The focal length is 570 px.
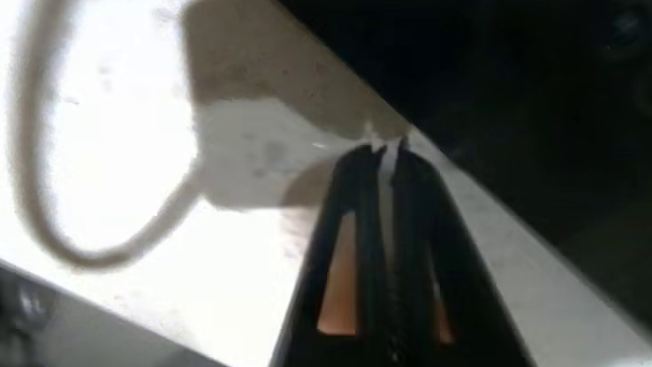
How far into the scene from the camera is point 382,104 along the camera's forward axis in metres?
0.124

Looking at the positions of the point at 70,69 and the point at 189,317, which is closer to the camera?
the point at 70,69

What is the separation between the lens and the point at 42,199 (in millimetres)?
135

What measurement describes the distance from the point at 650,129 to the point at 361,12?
7.2cm

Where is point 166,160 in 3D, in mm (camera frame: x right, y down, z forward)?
(-36, -5, 130)

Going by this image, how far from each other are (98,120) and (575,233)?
118 millimetres

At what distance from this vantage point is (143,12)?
0.355 ft

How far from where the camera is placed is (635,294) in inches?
6.51

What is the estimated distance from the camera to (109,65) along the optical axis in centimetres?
11.5

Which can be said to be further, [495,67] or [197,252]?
[197,252]

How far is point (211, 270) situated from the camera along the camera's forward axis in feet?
0.508

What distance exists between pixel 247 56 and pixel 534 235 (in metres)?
0.086

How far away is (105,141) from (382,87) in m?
0.062

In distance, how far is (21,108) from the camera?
4.70 inches

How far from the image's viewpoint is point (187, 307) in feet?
0.539

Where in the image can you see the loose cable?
(37, 141)

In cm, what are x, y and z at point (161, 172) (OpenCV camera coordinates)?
(-3.8, -0.3, 13.2)

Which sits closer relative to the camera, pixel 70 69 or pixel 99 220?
pixel 70 69
